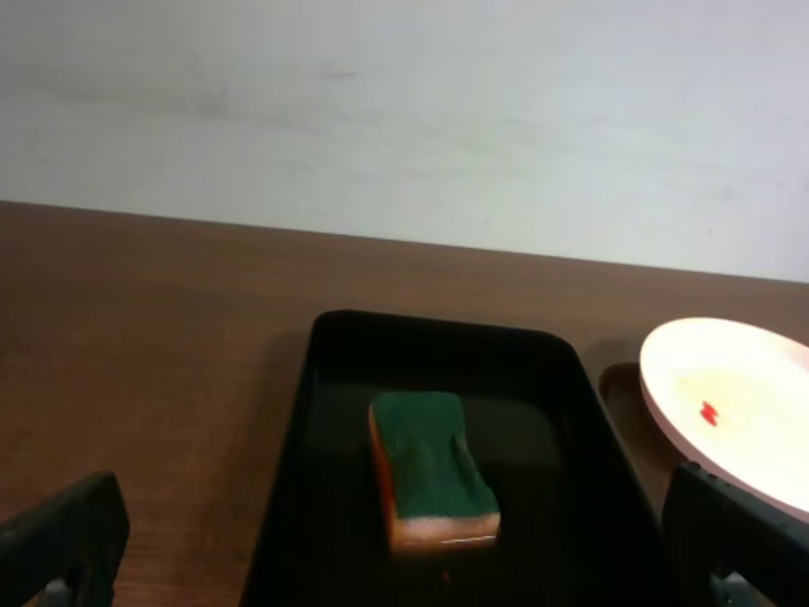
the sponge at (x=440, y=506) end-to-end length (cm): 9.5
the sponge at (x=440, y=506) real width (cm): 5.5
